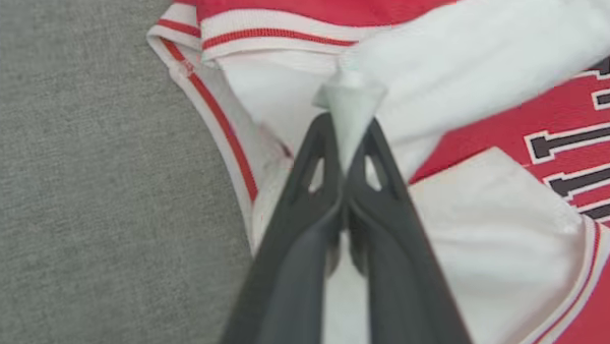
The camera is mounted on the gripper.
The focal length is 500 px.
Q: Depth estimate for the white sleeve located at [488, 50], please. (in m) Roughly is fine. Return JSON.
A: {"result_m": 0.14}
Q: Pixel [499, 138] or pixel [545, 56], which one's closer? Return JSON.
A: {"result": "pixel [545, 56]"}
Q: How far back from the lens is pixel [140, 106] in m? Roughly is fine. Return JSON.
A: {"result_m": 0.19}
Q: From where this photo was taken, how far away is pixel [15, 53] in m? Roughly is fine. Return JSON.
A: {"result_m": 0.18}
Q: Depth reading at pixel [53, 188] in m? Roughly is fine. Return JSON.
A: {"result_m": 0.18}
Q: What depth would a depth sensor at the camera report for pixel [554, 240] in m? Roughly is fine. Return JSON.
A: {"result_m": 0.20}
